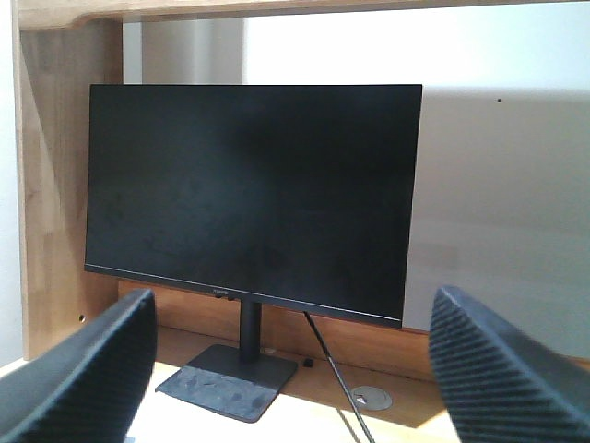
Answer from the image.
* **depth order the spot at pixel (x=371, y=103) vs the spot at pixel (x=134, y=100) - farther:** spot at pixel (x=134, y=100)
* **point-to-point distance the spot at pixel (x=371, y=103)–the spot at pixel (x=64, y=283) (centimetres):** 65
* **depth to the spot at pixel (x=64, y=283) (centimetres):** 85
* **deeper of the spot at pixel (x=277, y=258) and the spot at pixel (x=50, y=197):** spot at pixel (x=50, y=197)
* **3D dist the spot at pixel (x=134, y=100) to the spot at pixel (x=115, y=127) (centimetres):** 6
